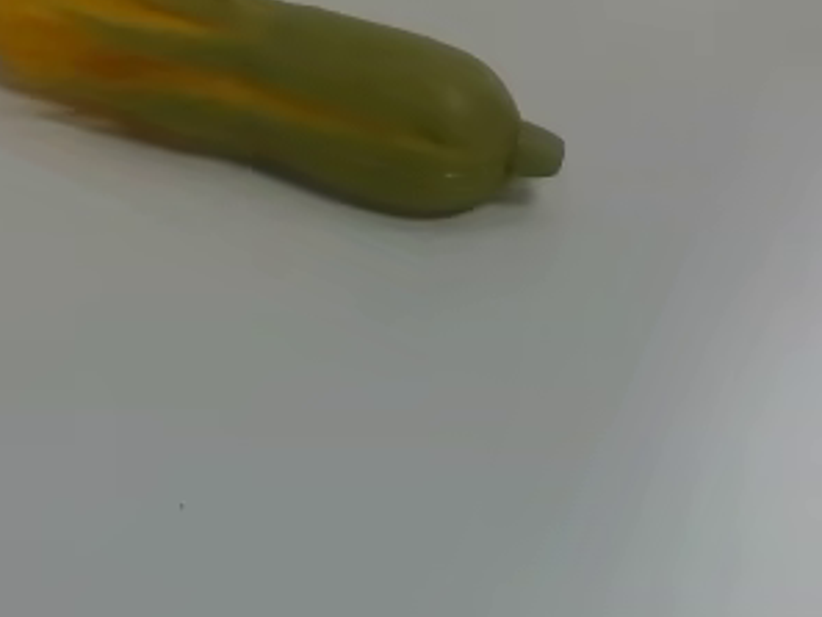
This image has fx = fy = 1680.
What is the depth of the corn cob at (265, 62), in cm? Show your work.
Actual size ≈ 5.0 cm
Edges: (234, 159), (284, 4)
Apparent size = √((284 - 234)² + (159 - 4)²) = 163 px
Depth = focal length × actual size / apparent size = 1680 × 5.0 / 163 = 51.5 cm
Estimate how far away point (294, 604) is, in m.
0.426
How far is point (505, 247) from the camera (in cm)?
51.7
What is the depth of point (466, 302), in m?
0.501
